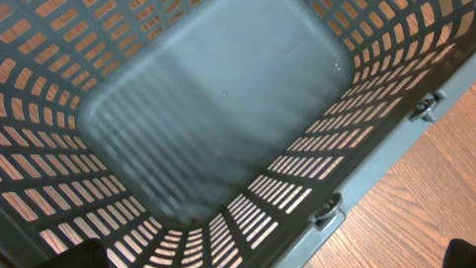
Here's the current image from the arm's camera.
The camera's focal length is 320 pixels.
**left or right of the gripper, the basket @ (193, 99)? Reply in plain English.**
Easy: left.

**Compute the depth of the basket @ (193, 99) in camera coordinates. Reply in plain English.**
448 mm, roughly.

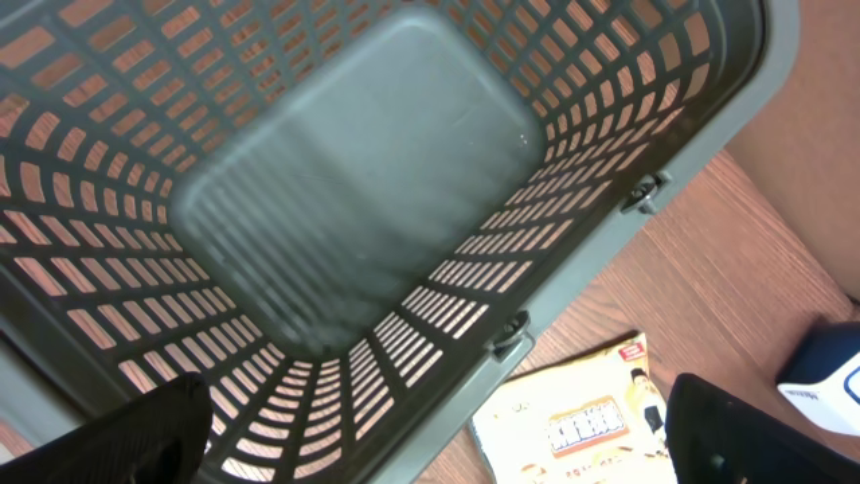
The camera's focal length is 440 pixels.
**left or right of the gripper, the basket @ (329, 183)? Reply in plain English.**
Easy: left.

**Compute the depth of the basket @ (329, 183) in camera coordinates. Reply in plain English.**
450 mm, roughly.

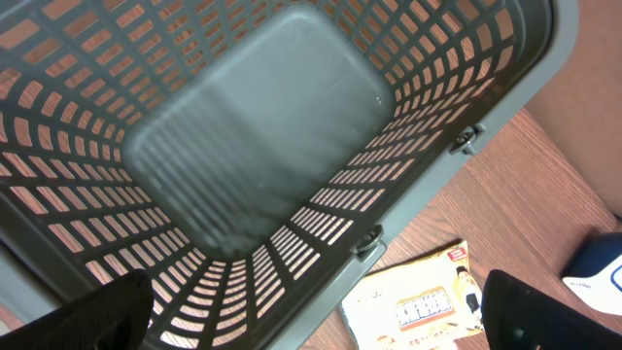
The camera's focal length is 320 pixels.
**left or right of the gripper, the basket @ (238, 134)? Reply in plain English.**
Easy: left.

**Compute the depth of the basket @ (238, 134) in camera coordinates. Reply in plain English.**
448 mm, roughly.

